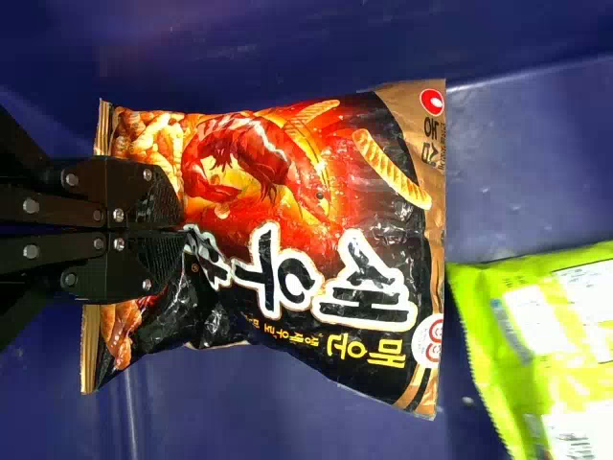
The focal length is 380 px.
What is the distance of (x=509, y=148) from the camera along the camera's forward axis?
25.3 cm

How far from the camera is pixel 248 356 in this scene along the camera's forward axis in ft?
0.810

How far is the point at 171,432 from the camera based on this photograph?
0.244 metres

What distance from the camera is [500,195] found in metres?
0.249

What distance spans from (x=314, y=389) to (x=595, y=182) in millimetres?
225

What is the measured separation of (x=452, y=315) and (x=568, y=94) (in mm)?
171

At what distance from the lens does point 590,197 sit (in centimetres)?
24.1

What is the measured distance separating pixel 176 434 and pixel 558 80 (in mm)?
350

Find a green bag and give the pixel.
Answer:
[546, 355]

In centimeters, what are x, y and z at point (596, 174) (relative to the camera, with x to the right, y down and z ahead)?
(18.5, -3.4, 24.3)

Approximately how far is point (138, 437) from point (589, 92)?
0.378 m

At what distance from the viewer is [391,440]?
22.8cm

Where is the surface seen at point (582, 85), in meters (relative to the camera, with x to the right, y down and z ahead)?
(0.184, -0.096, 0.253)

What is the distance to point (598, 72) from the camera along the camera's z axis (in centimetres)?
25.3

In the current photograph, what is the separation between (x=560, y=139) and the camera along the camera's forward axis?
0.819 feet
